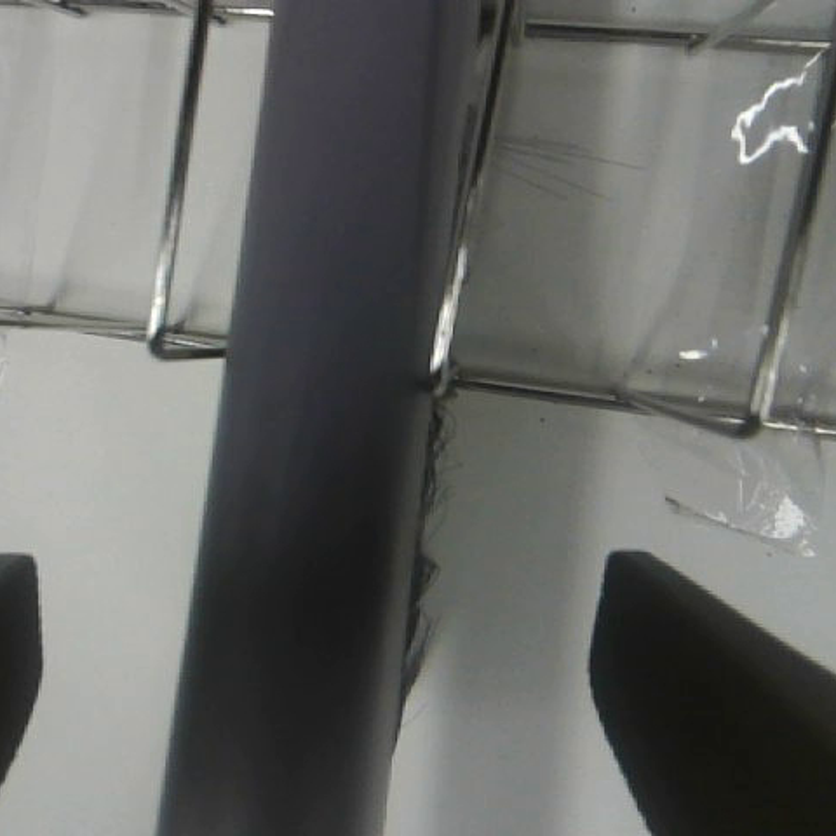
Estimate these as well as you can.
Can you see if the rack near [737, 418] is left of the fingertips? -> No
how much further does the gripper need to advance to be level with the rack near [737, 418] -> Approximately 0.075 metres.
